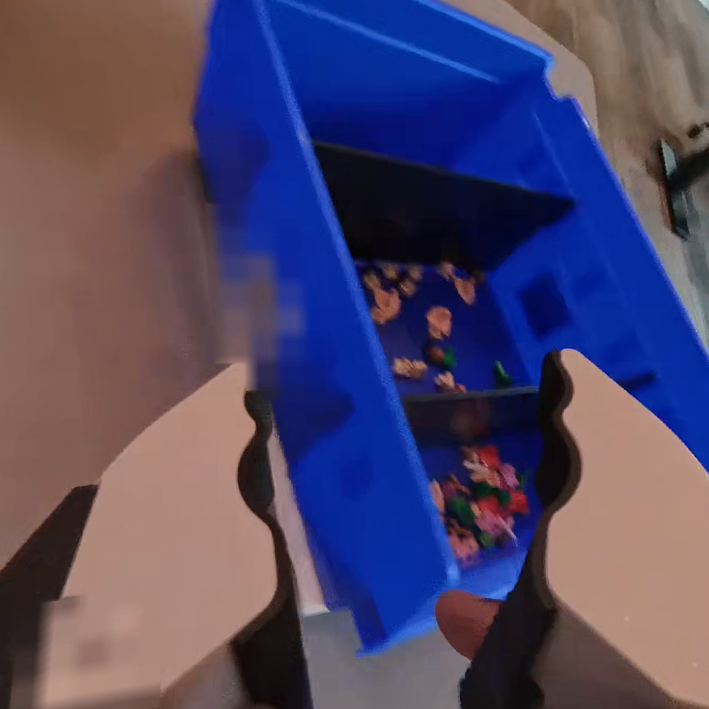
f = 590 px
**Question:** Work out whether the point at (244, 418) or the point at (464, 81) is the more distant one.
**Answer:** point at (464, 81)

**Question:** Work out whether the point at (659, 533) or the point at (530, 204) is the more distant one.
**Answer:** point at (530, 204)

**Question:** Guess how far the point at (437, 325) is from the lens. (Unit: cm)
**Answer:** 35.1

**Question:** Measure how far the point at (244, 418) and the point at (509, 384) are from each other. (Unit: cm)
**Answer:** 27.2

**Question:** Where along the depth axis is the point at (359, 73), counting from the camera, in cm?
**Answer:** 34.0

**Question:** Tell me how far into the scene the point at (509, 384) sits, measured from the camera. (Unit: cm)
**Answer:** 35.1

